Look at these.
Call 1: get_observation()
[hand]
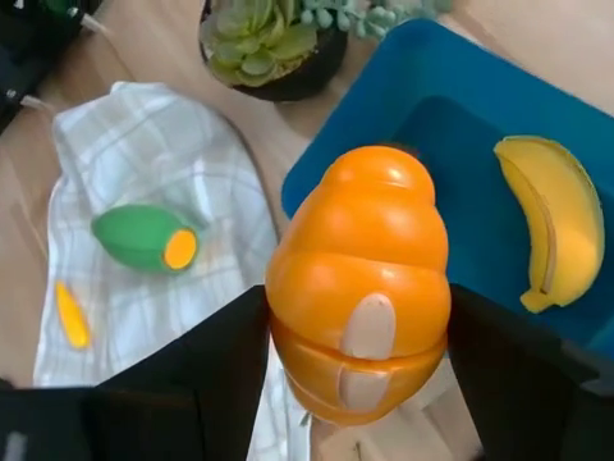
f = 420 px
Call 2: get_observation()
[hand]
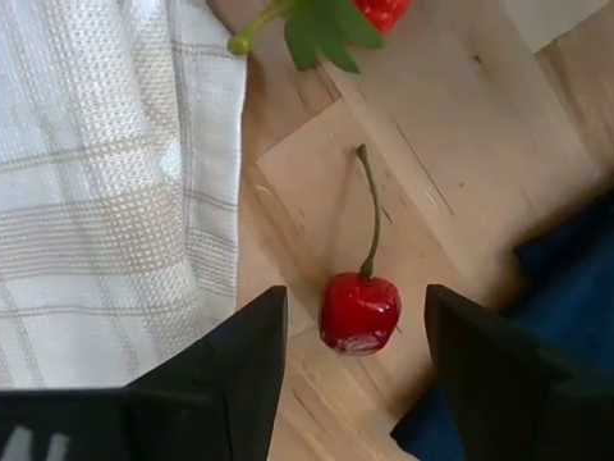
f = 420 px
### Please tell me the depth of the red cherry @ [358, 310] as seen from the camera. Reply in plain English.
About 10.6 cm.

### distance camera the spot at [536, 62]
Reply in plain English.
That's 10.1 cm.

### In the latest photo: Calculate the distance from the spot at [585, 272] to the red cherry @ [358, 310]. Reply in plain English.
It comes to 5.8 cm.

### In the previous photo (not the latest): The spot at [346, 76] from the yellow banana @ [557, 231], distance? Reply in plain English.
Around 17.9 cm.

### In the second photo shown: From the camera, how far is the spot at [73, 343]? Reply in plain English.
12.3 cm from the camera.

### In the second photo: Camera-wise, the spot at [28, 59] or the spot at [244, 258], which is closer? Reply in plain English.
The spot at [28, 59], I think.

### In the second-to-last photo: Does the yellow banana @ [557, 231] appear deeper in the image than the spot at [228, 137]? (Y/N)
N

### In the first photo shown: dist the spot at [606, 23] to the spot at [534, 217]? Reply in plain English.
Approximately 12.5 cm.

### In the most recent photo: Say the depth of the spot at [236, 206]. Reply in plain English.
The depth is 11.3 cm.

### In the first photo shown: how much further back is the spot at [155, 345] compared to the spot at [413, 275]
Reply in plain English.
Looks like 23.0 cm.

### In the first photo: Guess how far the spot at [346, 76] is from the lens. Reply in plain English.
I'd estimate 30.2 cm.

